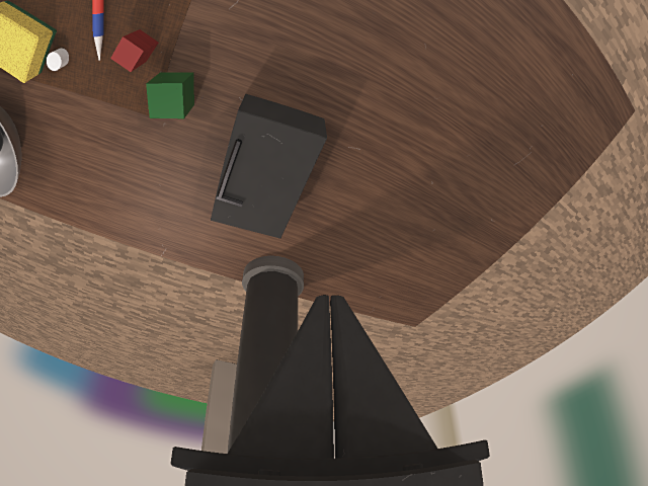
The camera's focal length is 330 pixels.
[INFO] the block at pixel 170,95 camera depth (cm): 24
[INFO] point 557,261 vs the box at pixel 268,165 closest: box at pixel 268,165
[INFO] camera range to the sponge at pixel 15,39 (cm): 16
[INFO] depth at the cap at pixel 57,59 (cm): 21
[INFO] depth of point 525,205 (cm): 40
